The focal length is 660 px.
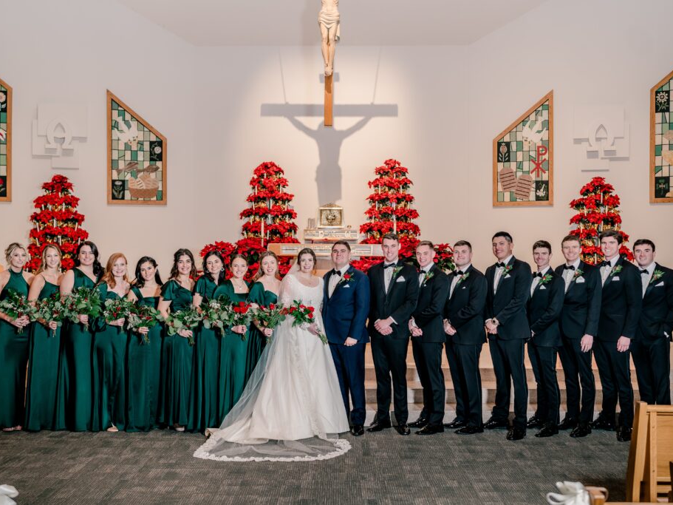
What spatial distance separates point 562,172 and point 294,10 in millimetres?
4995

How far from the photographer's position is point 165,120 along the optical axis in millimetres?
10922

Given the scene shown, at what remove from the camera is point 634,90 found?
406 inches

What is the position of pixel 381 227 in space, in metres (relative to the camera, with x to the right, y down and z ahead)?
(0.66, -0.37, 9.73)

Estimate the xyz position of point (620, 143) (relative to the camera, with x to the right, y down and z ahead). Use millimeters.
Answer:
(4390, -1681, 10305)

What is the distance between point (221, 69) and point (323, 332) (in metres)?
7.14

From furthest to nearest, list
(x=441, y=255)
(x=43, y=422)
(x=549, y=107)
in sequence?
(x=549, y=107), (x=441, y=255), (x=43, y=422)

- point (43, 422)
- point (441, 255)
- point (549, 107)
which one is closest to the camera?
point (43, 422)

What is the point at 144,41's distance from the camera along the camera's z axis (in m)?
10.7

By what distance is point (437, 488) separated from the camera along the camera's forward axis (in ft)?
13.1

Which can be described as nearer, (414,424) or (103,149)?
(414,424)

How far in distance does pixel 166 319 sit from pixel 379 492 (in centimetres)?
239

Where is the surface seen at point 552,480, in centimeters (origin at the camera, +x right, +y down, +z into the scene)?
(136, 143, 419)

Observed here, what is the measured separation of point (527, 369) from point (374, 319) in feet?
7.24

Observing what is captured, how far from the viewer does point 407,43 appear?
11.2 meters

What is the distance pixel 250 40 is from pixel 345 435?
788 cm

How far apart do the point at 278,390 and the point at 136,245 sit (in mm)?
6302

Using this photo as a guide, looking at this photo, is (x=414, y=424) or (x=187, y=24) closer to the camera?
(x=414, y=424)

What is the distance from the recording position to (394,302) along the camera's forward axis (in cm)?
557

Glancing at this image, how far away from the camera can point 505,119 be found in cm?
1087

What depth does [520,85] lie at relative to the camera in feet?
35.3

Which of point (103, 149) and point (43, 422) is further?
point (103, 149)

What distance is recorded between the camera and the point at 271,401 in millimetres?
5079
